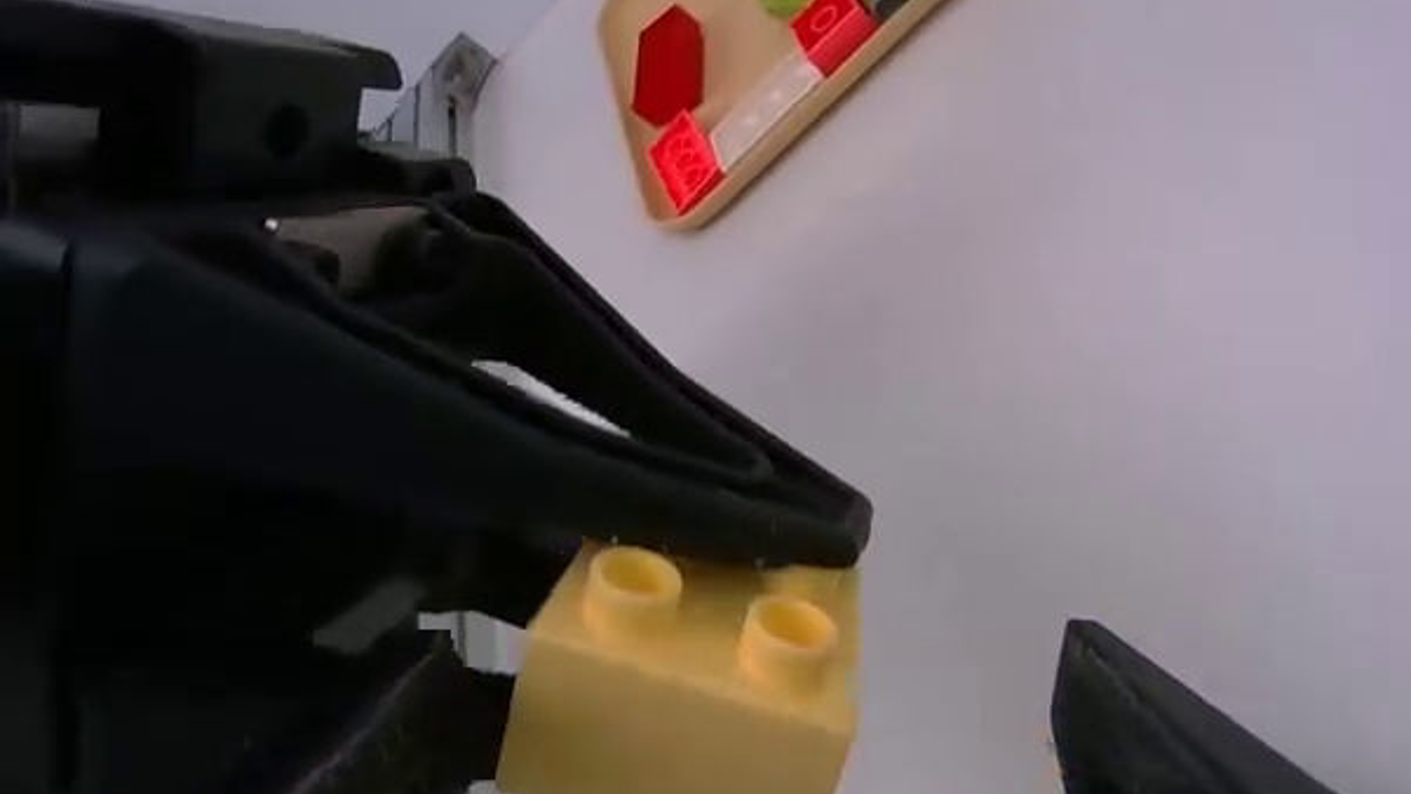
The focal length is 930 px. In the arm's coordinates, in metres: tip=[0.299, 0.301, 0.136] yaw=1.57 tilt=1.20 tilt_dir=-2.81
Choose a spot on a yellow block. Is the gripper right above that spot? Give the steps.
Yellow block: at (677, 734)
Spot straight below the gripper: (761, 677)
Gap right in the picture ≈ -0.001 m
Gap up in the picture ≈ -0.007 m
Picture right, in the arm's axes = (cos(yaw), sin(yaw)) = (cos(1.57), sin(1.57)) = (0.001, 1.000)
Picture up, in the arm's axes = (-sin(yaw), cos(yaw)) = (-1.000, 0.001)
Move = gap right × picture right + gap up × picture up = -0.001 × (0.001, 1.000) + (-0.007) × (-1.000, 0.001) = (0.007, -0.001) m
Target = tip + move = (0.299, 0.301) + (0.007, -0.001) = (0.306, 0.300) m
Length of the move = √(0.007² + (-0.001)²) = 0.007 m
Lined up (within 0.02 m)? 0.007 < 0.02, so yes
